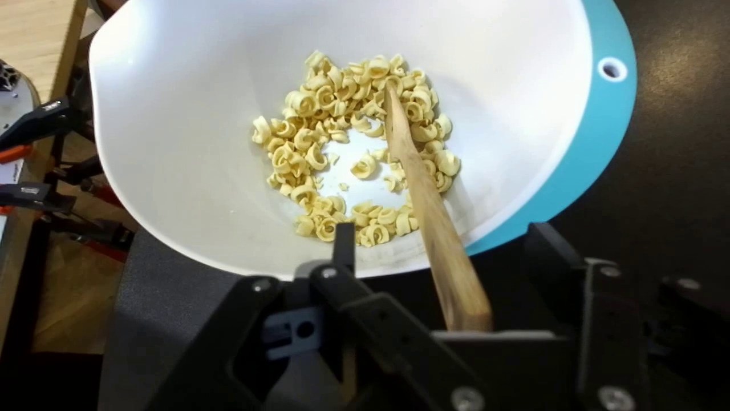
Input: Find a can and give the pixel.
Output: not in this picture
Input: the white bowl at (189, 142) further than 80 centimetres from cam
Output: no
